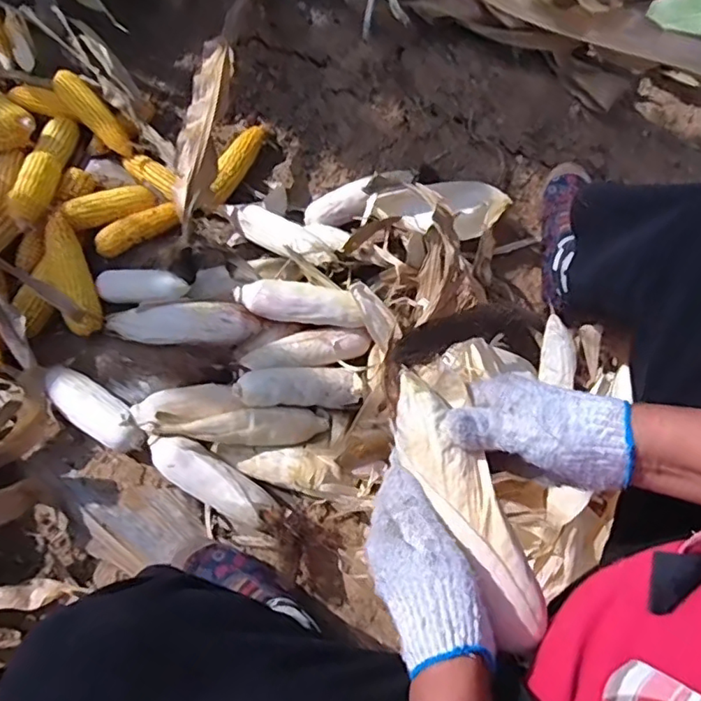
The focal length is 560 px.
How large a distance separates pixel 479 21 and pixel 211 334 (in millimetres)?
670

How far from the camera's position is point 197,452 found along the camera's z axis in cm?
73.6

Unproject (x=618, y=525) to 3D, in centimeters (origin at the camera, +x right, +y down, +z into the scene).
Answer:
(22.4, 14.6, 46.5)

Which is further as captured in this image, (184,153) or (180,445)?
(184,153)

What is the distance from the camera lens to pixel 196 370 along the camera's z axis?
815 millimetres

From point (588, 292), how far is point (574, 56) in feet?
1.550

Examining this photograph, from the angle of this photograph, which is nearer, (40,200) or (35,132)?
(40,200)

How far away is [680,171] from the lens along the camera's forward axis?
0.882 meters

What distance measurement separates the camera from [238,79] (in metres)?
1.062

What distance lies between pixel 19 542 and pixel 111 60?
0.798m

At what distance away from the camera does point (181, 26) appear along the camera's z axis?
1038 millimetres

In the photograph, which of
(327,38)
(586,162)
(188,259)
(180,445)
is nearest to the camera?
(180,445)

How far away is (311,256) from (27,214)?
423 millimetres

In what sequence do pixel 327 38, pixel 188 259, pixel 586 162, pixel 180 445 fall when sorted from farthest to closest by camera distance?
1. pixel 327 38
2. pixel 586 162
3. pixel 188 259
4. pixel 180 445

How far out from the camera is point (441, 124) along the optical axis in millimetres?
942

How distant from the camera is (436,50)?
960mm

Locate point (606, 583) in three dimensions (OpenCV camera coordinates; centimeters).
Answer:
(16.9, 15.4, 37.0)

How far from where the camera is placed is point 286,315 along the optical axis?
0.787 meters

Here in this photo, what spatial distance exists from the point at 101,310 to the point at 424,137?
0.593m

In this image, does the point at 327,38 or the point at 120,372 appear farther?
the point at 327,38

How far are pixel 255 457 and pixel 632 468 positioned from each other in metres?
0.506

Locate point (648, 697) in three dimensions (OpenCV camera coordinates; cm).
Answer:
(12.4, 14.4, 23.2)

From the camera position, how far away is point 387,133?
97.6cm
